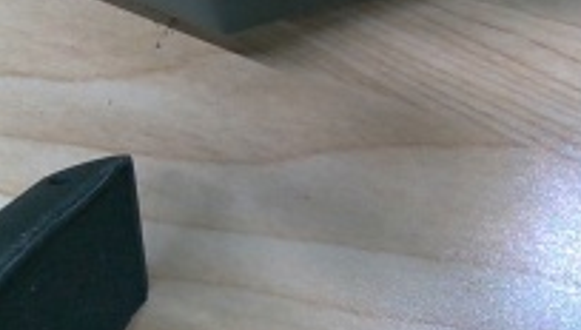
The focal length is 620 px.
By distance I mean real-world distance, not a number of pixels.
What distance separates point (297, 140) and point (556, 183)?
64 mm

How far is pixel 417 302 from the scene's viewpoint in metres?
0.134

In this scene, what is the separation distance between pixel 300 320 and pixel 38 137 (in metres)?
0.081

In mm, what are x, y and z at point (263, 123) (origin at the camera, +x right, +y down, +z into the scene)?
(-6, -10, 157)

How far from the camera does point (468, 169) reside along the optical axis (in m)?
0.145

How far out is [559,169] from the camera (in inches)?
5.60

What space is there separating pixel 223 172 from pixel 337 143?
28 mm

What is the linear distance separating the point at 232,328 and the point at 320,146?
0.154 ft

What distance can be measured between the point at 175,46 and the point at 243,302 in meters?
0.073

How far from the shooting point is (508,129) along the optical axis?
0.486 feet

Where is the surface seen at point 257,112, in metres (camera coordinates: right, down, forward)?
(-0.008, -0.013, 0.159)

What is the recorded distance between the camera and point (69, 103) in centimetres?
16.8

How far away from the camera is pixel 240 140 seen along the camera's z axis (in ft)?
0.513

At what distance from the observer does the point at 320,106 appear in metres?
0.157

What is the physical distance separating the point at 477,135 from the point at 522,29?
3.6 cm

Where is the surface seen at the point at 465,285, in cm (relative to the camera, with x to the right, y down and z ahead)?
(3.9, 2.7, 13.4)

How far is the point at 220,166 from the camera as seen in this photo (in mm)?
154

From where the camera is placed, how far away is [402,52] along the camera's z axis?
161 millimetres
